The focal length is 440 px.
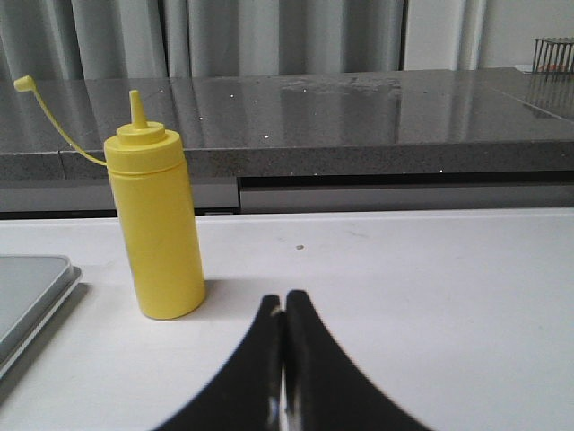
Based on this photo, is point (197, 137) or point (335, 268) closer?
point (335, 268)

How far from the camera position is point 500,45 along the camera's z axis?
41.86 inches

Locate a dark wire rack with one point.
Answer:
[553,54]

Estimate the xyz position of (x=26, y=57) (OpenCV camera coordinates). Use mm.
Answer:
(-654, -375, 1130)

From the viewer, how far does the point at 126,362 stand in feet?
1.176

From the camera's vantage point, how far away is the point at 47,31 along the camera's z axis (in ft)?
3.650

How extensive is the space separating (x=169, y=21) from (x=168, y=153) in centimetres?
85.2

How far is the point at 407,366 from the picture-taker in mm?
343

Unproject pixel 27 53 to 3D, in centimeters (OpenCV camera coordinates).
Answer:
(-65.1, -38.4, 112.9)

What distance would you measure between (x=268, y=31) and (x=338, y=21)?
0.172 meters

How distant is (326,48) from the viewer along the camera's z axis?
3.667 ft

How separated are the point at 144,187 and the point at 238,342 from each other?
0.150m

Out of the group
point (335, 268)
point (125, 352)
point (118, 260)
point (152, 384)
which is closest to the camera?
point (152, 384)

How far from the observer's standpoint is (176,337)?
0.383 m

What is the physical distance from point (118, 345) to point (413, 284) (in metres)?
0.278

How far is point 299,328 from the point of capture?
92mm

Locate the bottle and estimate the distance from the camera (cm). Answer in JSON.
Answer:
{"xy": [158, 224], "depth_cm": 36.0}

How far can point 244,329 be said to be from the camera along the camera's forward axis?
389 mm
